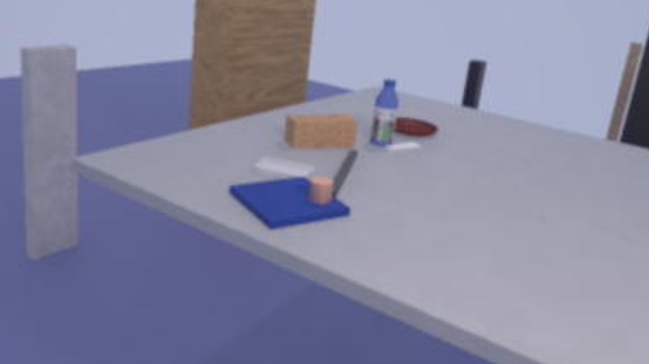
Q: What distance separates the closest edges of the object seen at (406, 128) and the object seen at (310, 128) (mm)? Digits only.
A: 161
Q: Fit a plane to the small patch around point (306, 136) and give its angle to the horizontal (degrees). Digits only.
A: 90
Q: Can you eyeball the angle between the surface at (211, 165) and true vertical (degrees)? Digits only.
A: 90
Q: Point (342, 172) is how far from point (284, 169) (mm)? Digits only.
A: 116
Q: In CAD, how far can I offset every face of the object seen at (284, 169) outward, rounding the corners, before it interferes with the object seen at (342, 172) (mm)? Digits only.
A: 50
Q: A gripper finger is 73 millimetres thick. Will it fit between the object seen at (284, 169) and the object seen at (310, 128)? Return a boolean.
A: True
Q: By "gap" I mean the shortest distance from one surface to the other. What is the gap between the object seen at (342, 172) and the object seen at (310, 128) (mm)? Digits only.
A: 59
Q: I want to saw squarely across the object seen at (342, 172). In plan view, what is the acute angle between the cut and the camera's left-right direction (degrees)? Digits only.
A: 9
